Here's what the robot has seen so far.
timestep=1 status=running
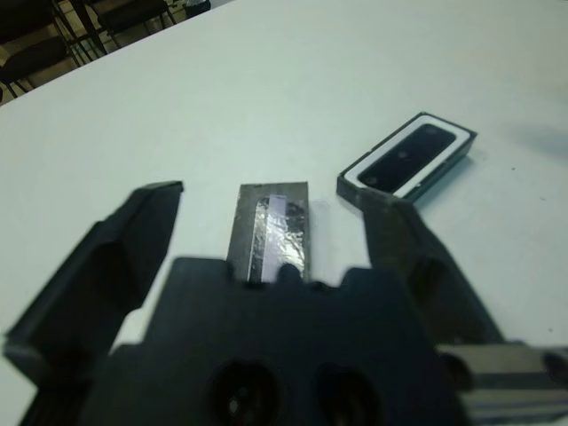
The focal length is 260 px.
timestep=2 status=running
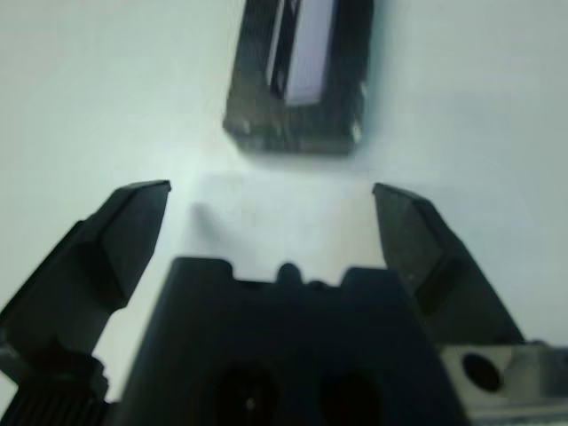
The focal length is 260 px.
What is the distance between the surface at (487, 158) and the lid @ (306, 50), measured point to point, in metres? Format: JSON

{"estimate_m": 0.092}

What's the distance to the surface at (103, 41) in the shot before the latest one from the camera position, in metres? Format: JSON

{"estimate_m": 1.928}

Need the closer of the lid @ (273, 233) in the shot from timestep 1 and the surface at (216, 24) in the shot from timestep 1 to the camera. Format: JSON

{"estimate": "lid @ (273, 233) in the shot from timestep 1"}

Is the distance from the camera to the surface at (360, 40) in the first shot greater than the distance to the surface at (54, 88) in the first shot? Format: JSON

{"estimate": false}

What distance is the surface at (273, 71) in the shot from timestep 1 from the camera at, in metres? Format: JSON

{"estimate_m": 0.353}

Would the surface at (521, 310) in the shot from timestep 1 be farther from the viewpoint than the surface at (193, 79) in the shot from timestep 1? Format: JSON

{"estimate": false}

